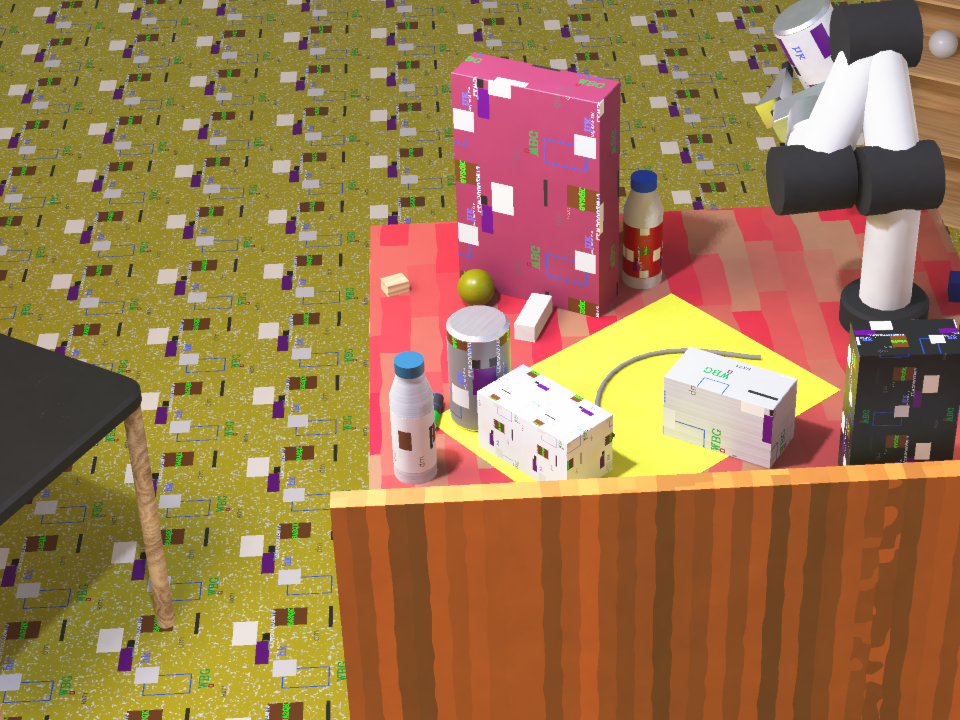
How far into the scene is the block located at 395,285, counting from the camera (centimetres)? 233 cm.
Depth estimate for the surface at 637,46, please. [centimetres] 481 cm.
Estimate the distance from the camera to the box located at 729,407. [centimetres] 204 cm.
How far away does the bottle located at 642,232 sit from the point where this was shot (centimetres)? 229 cm.
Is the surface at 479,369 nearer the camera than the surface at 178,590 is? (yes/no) Yes.
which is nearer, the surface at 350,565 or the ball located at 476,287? The surface at 350,565.
